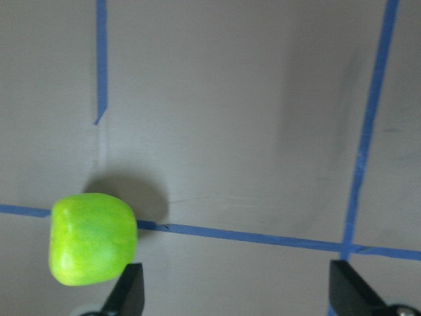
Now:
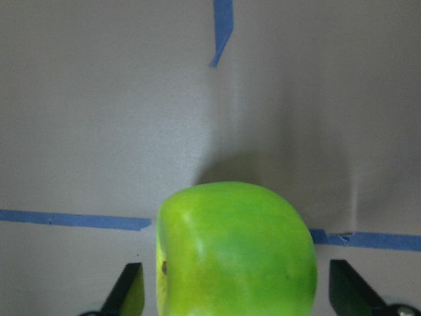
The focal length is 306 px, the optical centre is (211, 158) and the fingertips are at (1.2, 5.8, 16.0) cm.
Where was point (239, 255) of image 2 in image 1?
[89, 231]
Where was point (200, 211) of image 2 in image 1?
[72, 209]
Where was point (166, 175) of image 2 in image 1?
[64, 184]
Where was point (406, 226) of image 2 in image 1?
[199, 222]
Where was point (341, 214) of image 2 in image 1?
[164, 214]
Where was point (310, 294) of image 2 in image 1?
[127, 252]
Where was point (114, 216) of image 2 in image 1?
[27, 206]
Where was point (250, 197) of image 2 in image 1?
[102, 203]
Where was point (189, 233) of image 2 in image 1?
[65, 219]
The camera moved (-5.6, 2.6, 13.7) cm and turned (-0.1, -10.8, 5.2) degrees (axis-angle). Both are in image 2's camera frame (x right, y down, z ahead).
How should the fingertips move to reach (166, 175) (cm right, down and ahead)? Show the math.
Same point in image 1: (64, 184)
Lens distortion: small
Without the rotation = (64, 184) rotated by (0.1, 10.8, -5.2) degrees = (132, 192)
Parallax in x = 132 - 166 = -34 px
Pixels from centre = 132 - 211 = -79 px
Depth = (focal length * move right - pixels from centre * move ahead) / parallax = (306 * (-5.6) - (-79) * 13.7) / (-34) = (-1713.6 - (-1082.3)) / (-34) = -631.3 / (-34) = 18.6 cm
Right of the camera = (x - centre x) * depth / focal length = (166 - 211) * 18.6 / 306 = -2.7 cm
Down from the camera = (y - centre y) * depth / focal length = (175 - 158) * 18.6 / 306 = 1.0 cm
Offset = (right, down, depth) - fingertips = (-2.7, 1.0, 18.6) - (1.2, 5.8, 16.0) = (-3.9, -4.8, 2.6) cm
Is that point where the fingertips would close? no
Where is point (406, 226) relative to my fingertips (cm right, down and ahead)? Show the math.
Same point in image 1: (199, 222)
Lens distortion: small
Without the rotation = (199, 222) rotated by (0.1, 10.8, -5.2) degrees = (263, 220)
Parallax in x = 263 - 406 = -143 px
Pixels from centre = 263 - 211 = 52 px
Depth = (focal length * move right - pixels from centre * move ahead) / parallax = (306 * (-5.6) - 52 * 13.7) / (-143) = (-1713.6 - 712.4) / (-143) = -2426 / (-143) = 17.0 cm
Right of the camera = (x - centre x) * depth / focal length = (406 - 211) * 17.0 / 306 = 10.8 cm
Down from the camera = (y - centre y) * depth / focal length = (226 - 158) * 17.0 / 306 = 3.8 cm
Offset = (right, down, depth) - fingertips = (10.8, 3.8, 17.0) - (1.2, 5.8, 16.0) = (9.6, -2.0, 1.0) cm
Is that point where the fingertips would close? no
